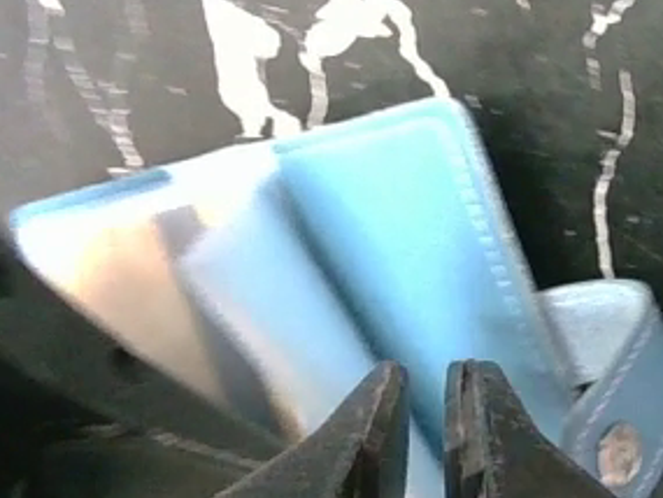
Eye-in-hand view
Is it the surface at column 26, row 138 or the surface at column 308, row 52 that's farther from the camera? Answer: The surface at column 26, row 138
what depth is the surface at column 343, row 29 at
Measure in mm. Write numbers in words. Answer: One hundred ninety-one millimetres
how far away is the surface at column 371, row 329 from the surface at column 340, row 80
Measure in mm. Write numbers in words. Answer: Fifty-four millimetres
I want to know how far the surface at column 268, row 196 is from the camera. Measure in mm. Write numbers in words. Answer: Two hundred four millimetres
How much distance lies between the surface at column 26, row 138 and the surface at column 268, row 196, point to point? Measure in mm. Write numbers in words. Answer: Ninety-six millimetres
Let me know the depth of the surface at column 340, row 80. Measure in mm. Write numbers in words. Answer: One hundred ninety-five millimetres
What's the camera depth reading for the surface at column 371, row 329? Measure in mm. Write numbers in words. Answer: Two hundred one millimetres
